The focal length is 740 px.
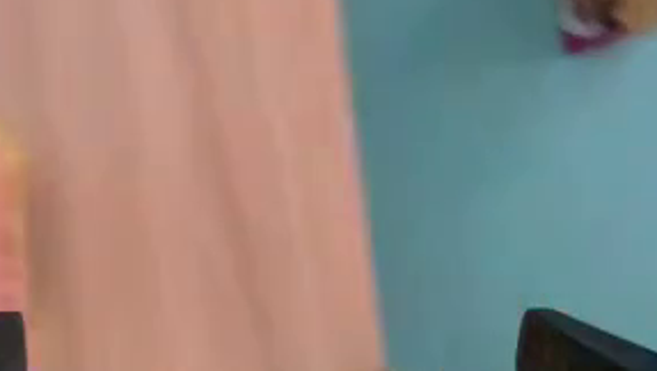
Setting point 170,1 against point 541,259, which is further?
point 541,259

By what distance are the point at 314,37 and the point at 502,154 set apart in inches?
4.99

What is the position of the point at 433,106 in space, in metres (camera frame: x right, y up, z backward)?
(0.048, 0.037, -0.369)

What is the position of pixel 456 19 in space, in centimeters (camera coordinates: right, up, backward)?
(6.0, 7.9, -37.6)

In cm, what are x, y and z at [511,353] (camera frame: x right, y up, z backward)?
(8.7, -8.2, -37.3)

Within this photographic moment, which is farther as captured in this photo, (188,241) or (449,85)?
(449,85)

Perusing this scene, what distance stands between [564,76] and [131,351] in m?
0.25

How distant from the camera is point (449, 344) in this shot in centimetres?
36.3

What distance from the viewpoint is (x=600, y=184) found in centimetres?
39.5

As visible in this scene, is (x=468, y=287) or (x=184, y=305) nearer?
(x=184, y=305)

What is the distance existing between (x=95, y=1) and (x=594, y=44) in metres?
0.23

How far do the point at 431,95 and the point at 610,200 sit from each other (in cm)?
10.8

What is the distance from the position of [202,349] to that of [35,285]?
0.07 metres

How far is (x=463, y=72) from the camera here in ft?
1.23

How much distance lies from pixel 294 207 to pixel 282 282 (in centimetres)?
3.0

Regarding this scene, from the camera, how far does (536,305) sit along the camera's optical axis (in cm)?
37.9

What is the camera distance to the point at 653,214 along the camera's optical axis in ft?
1.32

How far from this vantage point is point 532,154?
1.261 ft

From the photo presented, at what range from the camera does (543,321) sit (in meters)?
0.11

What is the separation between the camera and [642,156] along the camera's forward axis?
404 millimetres

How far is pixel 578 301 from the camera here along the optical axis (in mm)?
386
